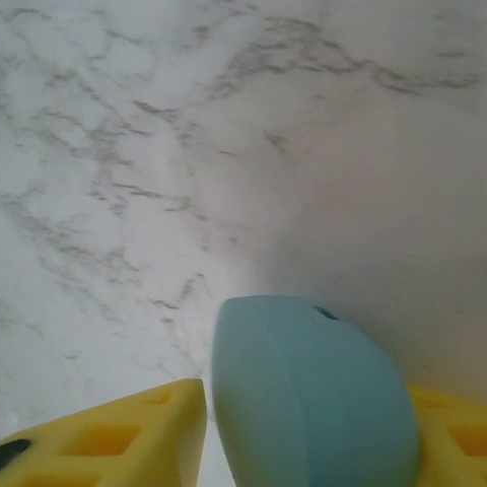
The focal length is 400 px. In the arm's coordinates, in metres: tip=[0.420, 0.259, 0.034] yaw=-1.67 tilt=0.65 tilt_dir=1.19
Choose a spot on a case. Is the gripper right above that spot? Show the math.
Case: at (308, 386)
Spot straight below the gripper: (299, 394)
Gap right in the picture ≈ 0.014 m
Gap up in the picture ≈ 0.018 m
Picture right, in the arm's axes = (cos(yaw), sin(yaw)) = (cos(-1.67), sin(-1.67)) = (-0.099, -0.995)
Picture up, in the arm's axes = (-sin(yaw), cos(yaw)) = (0.995, -0.099)
Move = gap right × picture right + gap up × picture up = 0.014 × (-0.099, -0.995) + 0.018 × (0.995, -0.099) = (0.017, -0.016) m
New position = tip + move = (0.420, 0.259) + (0.017, -0.016) = (0.437, 0.243) m
Distance to move = √(0.017² + (-0.016)²) = 0.023 m
Lined up (within 0.02 m)? 0.023 ≥ 0.02, so no
